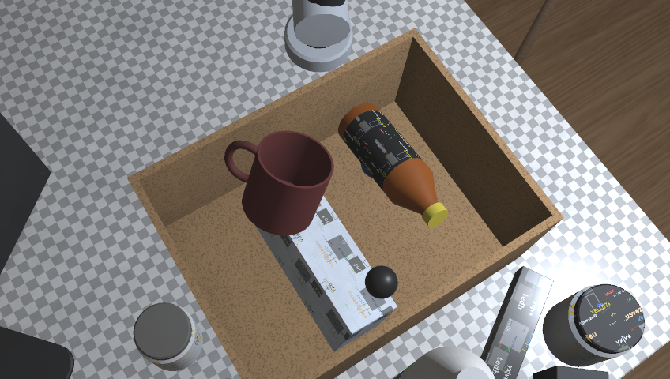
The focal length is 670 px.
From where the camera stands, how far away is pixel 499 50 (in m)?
1.052

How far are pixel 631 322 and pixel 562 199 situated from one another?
0.230m

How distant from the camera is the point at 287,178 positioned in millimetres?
853

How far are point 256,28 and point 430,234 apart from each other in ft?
1.375

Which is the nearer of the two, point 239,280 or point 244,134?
point 244,134

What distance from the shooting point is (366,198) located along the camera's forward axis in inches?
37.14

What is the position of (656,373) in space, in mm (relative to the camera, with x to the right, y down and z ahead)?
(803, 460, 1673)

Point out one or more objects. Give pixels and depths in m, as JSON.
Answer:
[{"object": "ball", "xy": [381, 282], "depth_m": 0.787}, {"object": "box", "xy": [330, 277], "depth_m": 0.812}, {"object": "mug", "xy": [291, 166], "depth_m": 0.839}, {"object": "jar", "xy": [167, 336], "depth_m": 0.765}]

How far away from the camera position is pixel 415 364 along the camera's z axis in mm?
636

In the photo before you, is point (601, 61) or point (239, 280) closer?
point (239, 280)

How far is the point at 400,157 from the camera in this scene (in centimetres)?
83.6

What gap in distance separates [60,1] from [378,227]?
60.5 centimetres

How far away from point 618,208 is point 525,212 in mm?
223

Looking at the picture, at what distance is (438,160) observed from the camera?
0.971 m

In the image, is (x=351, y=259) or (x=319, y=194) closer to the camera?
(x=319, y=194)

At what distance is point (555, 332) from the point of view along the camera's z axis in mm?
841

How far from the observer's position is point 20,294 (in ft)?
2.854

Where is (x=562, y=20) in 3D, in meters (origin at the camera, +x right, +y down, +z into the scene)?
(0.696, -0.517, 2.055)
